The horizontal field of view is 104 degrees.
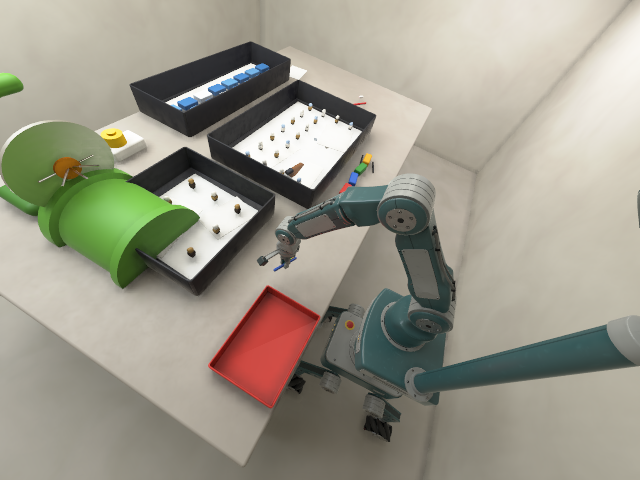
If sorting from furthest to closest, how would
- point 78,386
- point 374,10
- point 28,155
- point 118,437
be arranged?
point 374,10, point 78,386, point 118,437, point 28,155

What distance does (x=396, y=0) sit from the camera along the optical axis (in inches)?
90.26

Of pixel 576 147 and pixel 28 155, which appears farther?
pixel 576 147

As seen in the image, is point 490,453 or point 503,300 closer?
point 490,453

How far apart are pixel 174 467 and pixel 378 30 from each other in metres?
3.638

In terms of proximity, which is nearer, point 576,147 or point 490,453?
point 490,453

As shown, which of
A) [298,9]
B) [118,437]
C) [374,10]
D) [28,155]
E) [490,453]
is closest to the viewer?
[28,155]

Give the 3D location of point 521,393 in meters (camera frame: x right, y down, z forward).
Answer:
(0.819, 0.624, 1.016)

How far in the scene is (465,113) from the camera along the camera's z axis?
264.1cm

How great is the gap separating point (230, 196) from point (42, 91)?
165.6 centimetres

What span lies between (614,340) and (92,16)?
2.803m

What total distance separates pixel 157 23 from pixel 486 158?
3403 mm

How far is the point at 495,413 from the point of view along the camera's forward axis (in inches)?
42.59

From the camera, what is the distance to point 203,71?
62.62 inches

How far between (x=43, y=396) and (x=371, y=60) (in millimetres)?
3610

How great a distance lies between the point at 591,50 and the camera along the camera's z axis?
1.923 meters

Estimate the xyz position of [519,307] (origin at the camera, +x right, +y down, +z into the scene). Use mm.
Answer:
(1010, 342, 1265)

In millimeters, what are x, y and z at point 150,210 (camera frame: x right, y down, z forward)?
(-575, -100, 848)

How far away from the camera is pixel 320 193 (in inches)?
47.90

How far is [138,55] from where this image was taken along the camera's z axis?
1.999 meters

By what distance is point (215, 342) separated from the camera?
2.614 feet

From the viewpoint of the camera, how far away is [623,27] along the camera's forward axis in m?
1.674

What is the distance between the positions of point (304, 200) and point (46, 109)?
195.8cm
